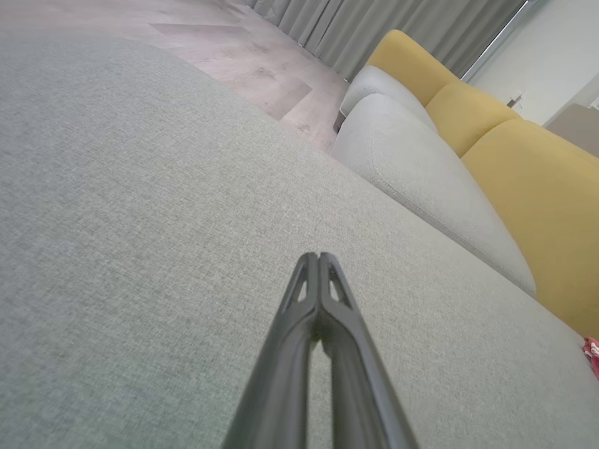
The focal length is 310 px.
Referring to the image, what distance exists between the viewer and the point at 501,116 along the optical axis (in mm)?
1479

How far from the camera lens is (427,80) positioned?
244.4cm

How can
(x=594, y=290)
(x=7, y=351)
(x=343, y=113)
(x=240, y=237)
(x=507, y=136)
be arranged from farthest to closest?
(x=343, y=113) → (x=507, y=136) → (x=594, y=290) → (x=240, y=237) → (x=7, y=351)

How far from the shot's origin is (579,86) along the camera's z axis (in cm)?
148.2

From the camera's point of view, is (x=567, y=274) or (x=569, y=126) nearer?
(x=567, y=274)

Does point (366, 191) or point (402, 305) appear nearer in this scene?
point (402, 305)

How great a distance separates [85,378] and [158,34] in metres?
1.63

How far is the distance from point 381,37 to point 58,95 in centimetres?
355.0

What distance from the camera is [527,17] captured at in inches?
99.00

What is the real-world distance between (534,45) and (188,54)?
2418mm

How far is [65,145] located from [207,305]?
13.3 cm

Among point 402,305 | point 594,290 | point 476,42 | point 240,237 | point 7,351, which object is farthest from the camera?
point 476,42

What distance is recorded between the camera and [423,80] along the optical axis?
8.040 ft

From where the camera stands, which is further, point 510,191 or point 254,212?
point 510,191

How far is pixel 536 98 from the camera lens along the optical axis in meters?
1.77

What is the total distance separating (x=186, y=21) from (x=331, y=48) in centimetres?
195.3

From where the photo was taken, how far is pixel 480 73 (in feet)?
9.01

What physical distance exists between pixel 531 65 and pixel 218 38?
2090mm

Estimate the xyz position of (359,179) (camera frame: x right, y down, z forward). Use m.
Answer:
(0.082, -0.062, 0.420)

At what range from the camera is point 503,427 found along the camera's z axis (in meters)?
0.21

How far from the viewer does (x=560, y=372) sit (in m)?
0.31

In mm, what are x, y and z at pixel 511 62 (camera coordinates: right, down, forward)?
(1671, -1281, 2305)

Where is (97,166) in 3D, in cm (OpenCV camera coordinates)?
(-12.2, -3.5, 19.0)
